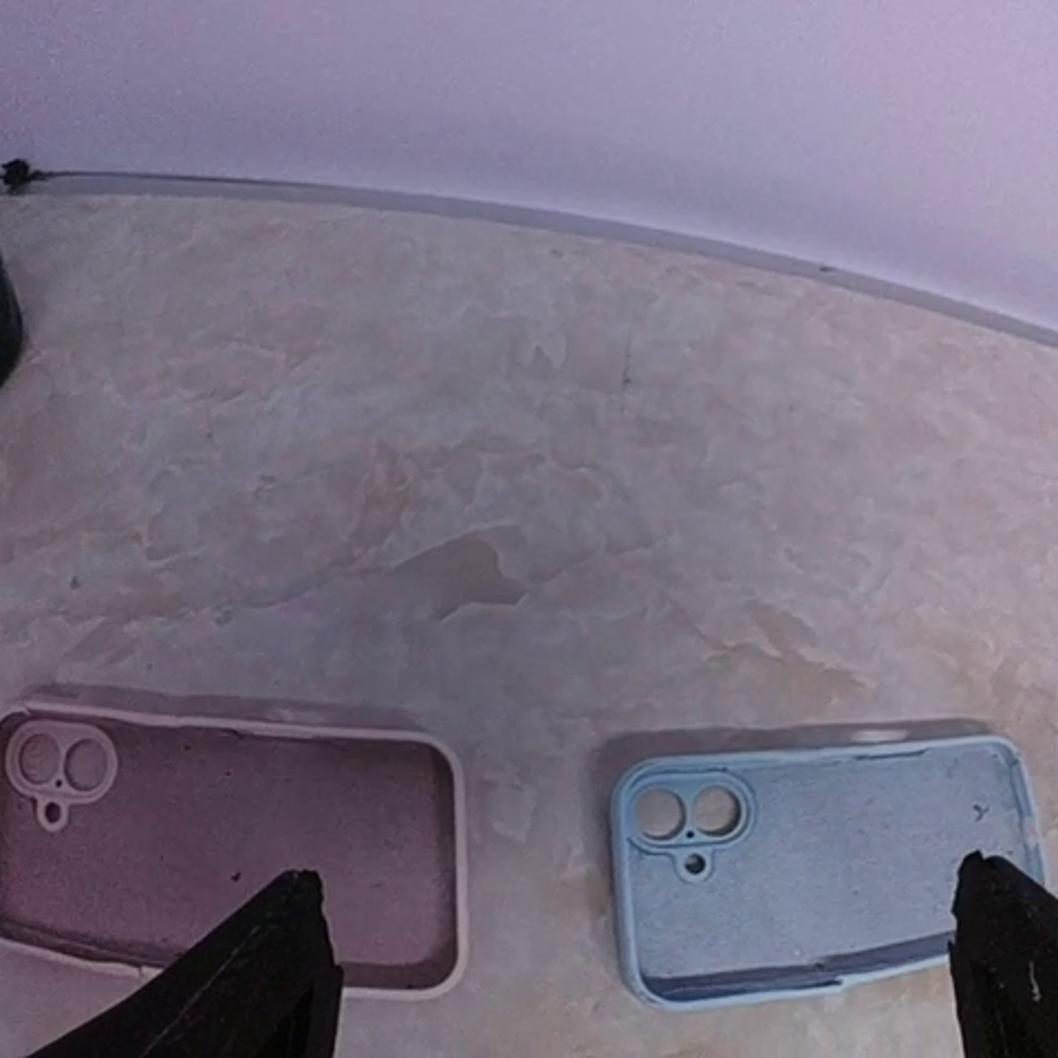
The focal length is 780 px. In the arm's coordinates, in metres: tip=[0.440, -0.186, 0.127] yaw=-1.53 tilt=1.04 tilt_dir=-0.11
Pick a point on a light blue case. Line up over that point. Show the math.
Light blue case: pixel (818, 887)
Going straight down, the gripper lands at: (536, 946)
Offset right in the picture ≈ 0.086 m
Offset up in the picture ≈ 0.017 m
Picture right, in the arm's axes = (cos(yaw), sin(yaw)) = (cos(-1.53), sin(-1.53)) = (0.041, -0.999)
Picture up, in the arm's axes = (-sin(yaw), cos(yaw)) = (0.999, 0.041)
Move = offset right × picture right + offset up × picture up = 0.086 × (0.041, -0.999) + 0.017 × (0.999, 0.041) = (0.021, -0.085) m
Goal = tip + move = (0.440, -0.186) + (0.021, -0.085) = (0.461, -0.271) m
Distance to move = √(0.021² + (-0.085)²) = 0.088 m
Lined up already (within 0.02 m)? 0.088 ≥ 0.02, so no
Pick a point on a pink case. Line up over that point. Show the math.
Pink case: pixel (128, 827)
Going straight down, the gripper lands at: (536, 946)
Offset right in the picture ≈ -0.121 m
Offset up in the picture ≈ 0.020 m
Picture right, in the arm's axes = (cos(yaw), sin(yaw)) = (cos(-1.53), sin(-1.53)) = (0.041, -0.999)
Picture up, in the arm's axes = (-sin(yaw), cos(yaw)) = (0.999, 0.041)
Move = offset right × picture right + offset up × picture up = -0.121 × (0.041, -0.999) + 0.020 × (0.999, 0.041) = (0.015, 0.122) m
Goal = tip + move = (0.440, -0.186) + (0.015, 0.122) = (0.455, -0.064) m
Distance to move = √(0.015² + 0.122²) = 0.123 m
Lined up already (within 0.02 m)? 0.123 ≥ 0.02, so no
